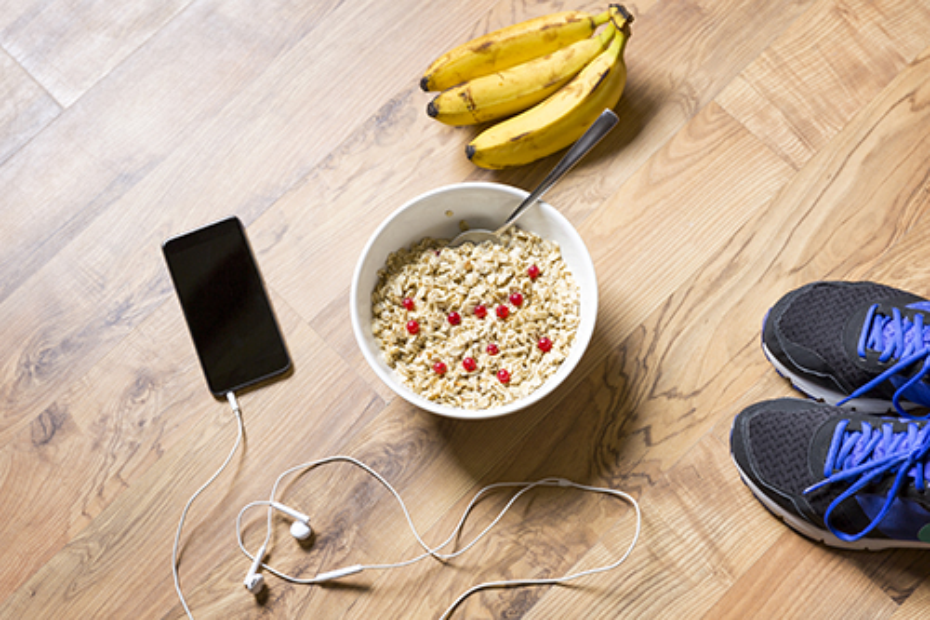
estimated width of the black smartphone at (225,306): 70 mm.
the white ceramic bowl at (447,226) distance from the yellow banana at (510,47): 155 mm.
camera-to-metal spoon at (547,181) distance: 631 mm.
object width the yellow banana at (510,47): 30 mm.
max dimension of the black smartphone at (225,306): 135 mm.
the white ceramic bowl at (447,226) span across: 180 mm.
